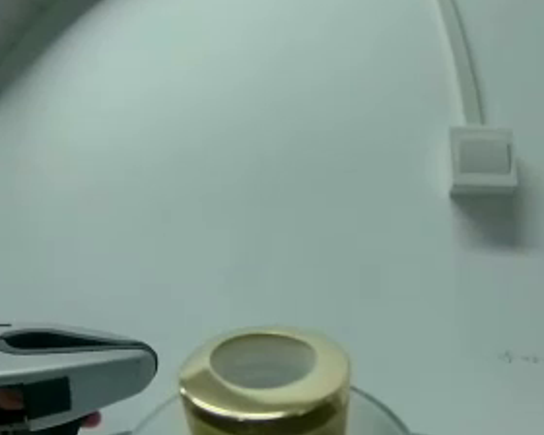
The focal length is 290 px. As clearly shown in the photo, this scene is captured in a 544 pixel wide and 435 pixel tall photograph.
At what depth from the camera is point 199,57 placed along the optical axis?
24.01 inches

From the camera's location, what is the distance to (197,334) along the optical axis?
0.501m

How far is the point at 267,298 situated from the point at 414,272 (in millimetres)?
227

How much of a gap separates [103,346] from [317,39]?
55.3 centimetres

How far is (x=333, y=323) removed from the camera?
406 mm

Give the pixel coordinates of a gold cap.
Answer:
[265, 420]

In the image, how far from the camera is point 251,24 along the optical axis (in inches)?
22.37

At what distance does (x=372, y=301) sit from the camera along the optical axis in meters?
0.390

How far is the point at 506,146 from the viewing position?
1.035ft

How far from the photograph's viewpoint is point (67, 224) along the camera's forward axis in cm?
73.9

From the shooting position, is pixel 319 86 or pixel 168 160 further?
pixel 168 160

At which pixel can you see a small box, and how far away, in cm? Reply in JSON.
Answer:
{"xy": [482, 158], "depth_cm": 32.6}

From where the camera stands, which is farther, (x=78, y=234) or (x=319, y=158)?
(x=78, y=234)

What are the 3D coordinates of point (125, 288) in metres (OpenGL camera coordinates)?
(-0.328, -0.147, -0.598)

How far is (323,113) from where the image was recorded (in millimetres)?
470

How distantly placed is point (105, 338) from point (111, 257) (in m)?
0.547

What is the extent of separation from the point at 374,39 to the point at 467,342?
1.581 feet

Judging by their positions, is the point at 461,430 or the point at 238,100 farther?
the point at 238,100

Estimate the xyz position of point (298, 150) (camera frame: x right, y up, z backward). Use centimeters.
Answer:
(4.1, 10.8, -47.7)
